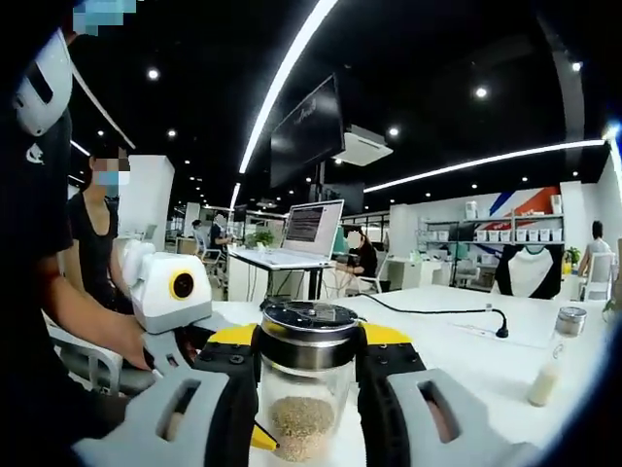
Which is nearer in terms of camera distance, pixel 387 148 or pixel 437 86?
pixel 437 86

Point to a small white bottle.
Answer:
(544, 380)

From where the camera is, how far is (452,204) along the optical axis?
14.657 ft

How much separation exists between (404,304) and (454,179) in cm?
512.1

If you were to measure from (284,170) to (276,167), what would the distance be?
0.101 metres

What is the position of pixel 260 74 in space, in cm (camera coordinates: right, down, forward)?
(-61.9, -204.3, 201.1)

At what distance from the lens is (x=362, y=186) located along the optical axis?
2.014m

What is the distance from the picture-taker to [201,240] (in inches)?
141.77

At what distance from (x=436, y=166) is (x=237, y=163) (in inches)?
189.28

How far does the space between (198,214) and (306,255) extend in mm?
6425

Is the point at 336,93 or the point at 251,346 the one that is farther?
the point at 336,93

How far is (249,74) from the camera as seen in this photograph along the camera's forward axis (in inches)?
78.56

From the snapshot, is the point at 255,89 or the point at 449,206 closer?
the point at 255,89

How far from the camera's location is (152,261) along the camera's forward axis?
0.125 metres

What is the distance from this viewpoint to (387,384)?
0.050 meters

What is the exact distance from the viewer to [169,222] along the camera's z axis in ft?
17.717

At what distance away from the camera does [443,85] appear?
165.5 cm

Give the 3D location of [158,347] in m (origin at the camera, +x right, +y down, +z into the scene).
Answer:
(-0.113, 0.087, 0.106)
